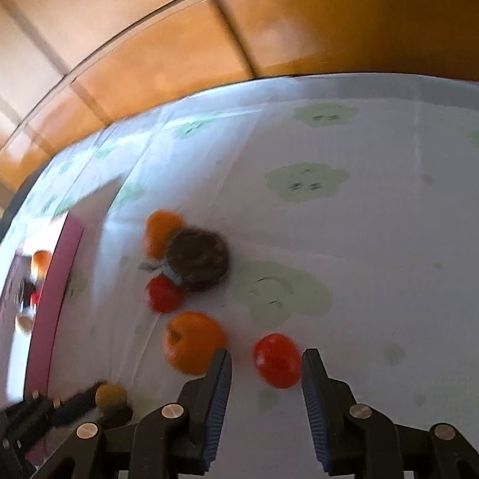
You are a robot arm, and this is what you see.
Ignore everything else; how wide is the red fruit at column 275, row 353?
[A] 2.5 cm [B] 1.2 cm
[A] 2.5 cm
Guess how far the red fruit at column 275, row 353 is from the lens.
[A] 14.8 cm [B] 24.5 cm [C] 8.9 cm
[A] 14.8 cm
